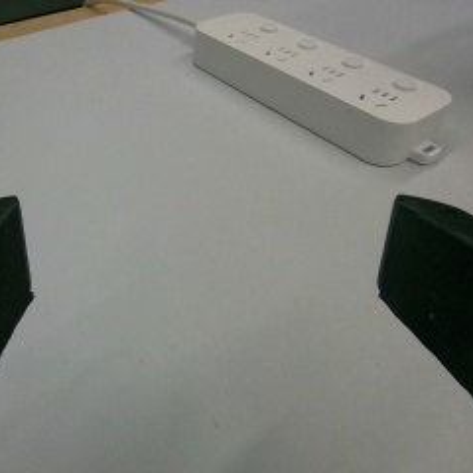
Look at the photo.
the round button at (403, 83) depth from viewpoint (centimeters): 29
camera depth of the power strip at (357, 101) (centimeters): 27
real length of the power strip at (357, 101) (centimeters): 20
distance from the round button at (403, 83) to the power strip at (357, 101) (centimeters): 4
